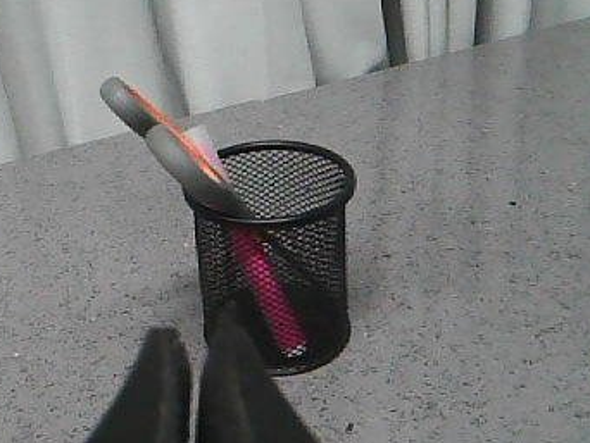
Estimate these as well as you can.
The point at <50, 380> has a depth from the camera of 45.2 cm.
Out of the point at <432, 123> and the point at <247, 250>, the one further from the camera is the point at <432, 123>.
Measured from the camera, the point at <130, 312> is 50.0 cm away.
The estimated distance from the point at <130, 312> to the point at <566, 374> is 23.6 cm.
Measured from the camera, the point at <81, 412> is 43.1 cm away.
